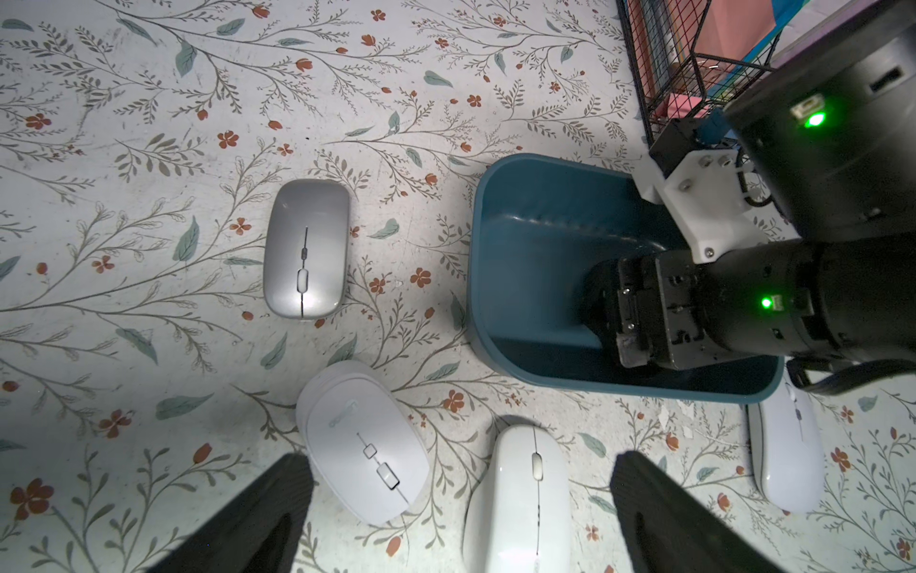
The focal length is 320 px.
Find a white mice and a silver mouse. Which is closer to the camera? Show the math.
White mice: pixel (520, 518), depth ≈ 19.9 cm
Silver mouse: pixel (310, 216), depth ≈ 23.9 cm
Depths: 19.9 < 23.9
Closer to the camera: white mice
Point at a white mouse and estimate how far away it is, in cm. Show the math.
Position in the image: (787, 450)
Endpoints: (751, 449), (821, 442)
Apparent size = √((821 − 751)² + (449 − 442)²) = 70 px
Real size ≈ 5.8 cm
Depth = focal length × real size ÷ apparent size = 320 × 5.8 ÷ 70 = 26.5 cm
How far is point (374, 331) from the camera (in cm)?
24.8
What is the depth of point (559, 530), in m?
0.20
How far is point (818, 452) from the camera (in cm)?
26.6
